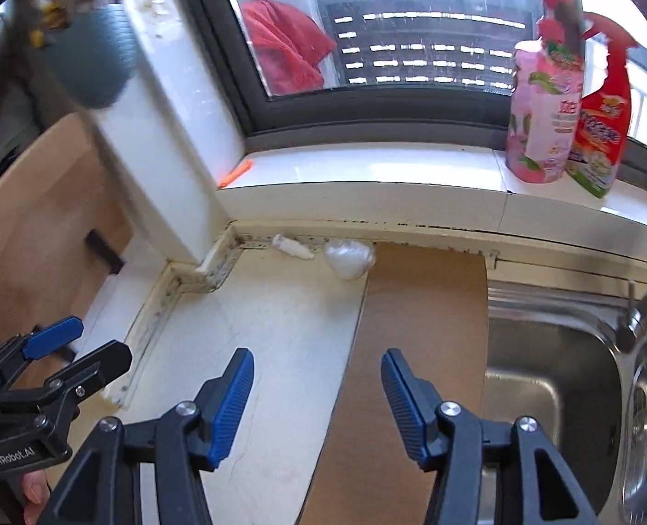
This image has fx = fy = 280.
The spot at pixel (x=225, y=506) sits 22.7 cm from the camera.
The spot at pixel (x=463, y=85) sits 34.1 cm from the camera.
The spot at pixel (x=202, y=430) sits 6.8 cm from the camera.
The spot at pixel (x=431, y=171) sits 34.2 cm from the camera.
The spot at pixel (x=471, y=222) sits 34.7 cm from the camera.
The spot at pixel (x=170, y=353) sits 38.7 cm from the camera.
